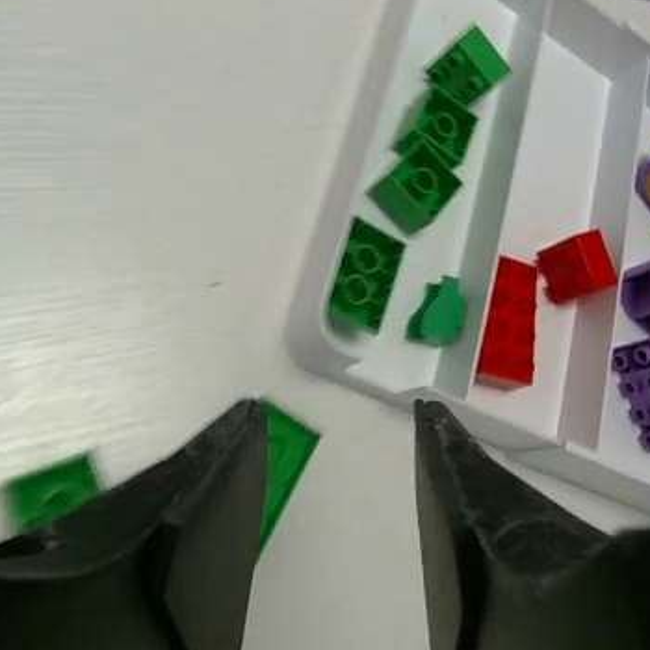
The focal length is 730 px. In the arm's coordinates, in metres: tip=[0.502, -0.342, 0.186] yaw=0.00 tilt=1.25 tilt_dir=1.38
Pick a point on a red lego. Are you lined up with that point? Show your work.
Red lego: pixel (574, 266)
Where the gripper would land if lowered vertically: (146, 488)
Error right in the picture ≈ 0.204 m
Error up in the picture ≈ 0.123 m
Picture right, in the arm's axes = (cos(yaw), sin(yaw)) = (cos(0.00), sin(0.00)) = (1.000, 0.000)
Picture up, in the arm's axes = (-sin(yaw), cos(yaw)) = (0.000, 1.000)
Move = error right * picture right + error up * picture up = 0.204 * (1.000, 0.000) + 0.123 * (0.000, 1.000) = (0.204, 0.123) m
Target = tip + move = (0.502, -0.342) + (0.204, 0.123) = (0.706, -0.219) m
Distance to move = sqrt(0.204^2 + 0.123^2) = 0.238 m
Lined up (within 0.02 m)? 0.238 >= 0.02, so no
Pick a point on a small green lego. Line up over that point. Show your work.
Small green lego: pixel (364, 281)
Where the gripper would land if lowered vertically: (146, 488)
Error right in the picture ≈ 0.081 m
Error up in the picture ≈ 0.093 m
Picture right, in the arm's axes = (cos(yaw), sin(yaw)) = (cos(0.00), sin(0.00)) = (1.000, 0.000)
Picture up, in the arm's axes = (-sin(yaw), cos(yaw)) = (0.000, 1.000)
Move = error right * picture right + error up * picture up = 0.081 * (1.000, 0.000) + 0.093 * (0.000, 1.000) = (0.081, 0.093) m
Target = tip + move = (0.502, -0.342) + (0.081, 0.093) = (0.583, -0.249) m
Distance to move = sqrt(0.081^2 + 0.093^2) = 0.123 m
Already lined up (within 0.02 m)? 0.123 >= 0.02, so no
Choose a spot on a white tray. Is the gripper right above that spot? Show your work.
White tray: pixel (591, 99)
Where the gripper would land if lowered vertically: (146, 488)
Error right in the picture ≈ 0.250 m
Error up in the picture ≈ 0.254 m
Picture right, in the arm's axes = (cos(yaw), sin(yaw)) = (cos(0.00), sin(0.00)) = (1.000, 0.000)
Picture up, in the arm's axes = (-sin(yaw), cos(yaw)) = (0.000, 1.000)
Move = error right * picture right + error up * picture up = 0.250 * (1.000, 0.000) + 0.254 * (0.000, 1.000) = (0.250, 0.254) m
Target = tip + move = (0.502, -0.342) + (0.250, 0.254) = (0.752, -0.088) m
Distance to move = sqrt(0.250^2 + 0.254^2) = 0.356 m
Lined up (within 0.02 m)? 0.356 >= 0.02, so no
